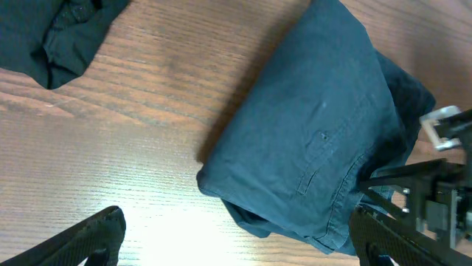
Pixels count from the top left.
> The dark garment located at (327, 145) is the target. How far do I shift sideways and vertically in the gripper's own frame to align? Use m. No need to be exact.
right by 0.11 meters / down by 0.07 meters
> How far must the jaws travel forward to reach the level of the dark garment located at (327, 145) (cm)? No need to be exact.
18 centimeters
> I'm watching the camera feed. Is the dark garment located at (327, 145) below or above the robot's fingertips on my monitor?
above
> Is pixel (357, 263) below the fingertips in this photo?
yes
